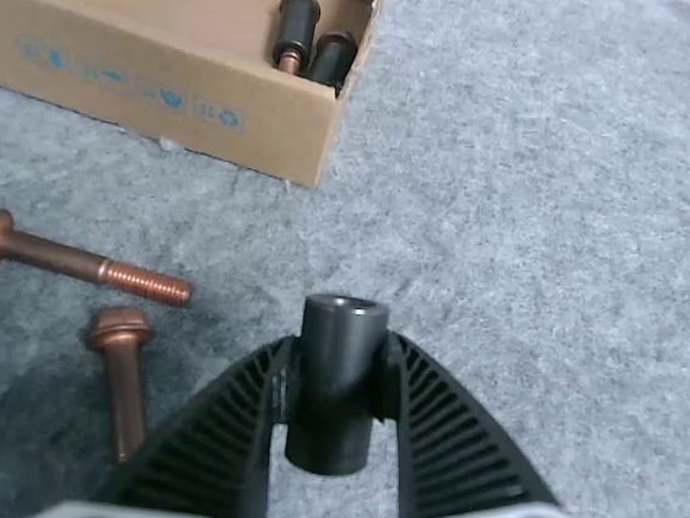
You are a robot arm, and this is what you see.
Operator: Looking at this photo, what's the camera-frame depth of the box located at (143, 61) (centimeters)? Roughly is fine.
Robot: 20 cm
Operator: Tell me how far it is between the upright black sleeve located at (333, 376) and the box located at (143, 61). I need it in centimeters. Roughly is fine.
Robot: 14 cm
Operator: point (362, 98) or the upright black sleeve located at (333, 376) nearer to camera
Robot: the upright black sleeve located at (333, 376)
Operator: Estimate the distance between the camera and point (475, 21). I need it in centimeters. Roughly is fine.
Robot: 33 cm
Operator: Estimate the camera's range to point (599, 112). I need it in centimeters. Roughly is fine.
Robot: 30 cm
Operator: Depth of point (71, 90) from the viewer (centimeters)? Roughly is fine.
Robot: 22 cm
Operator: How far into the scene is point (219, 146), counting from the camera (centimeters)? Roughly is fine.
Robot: 23 cm
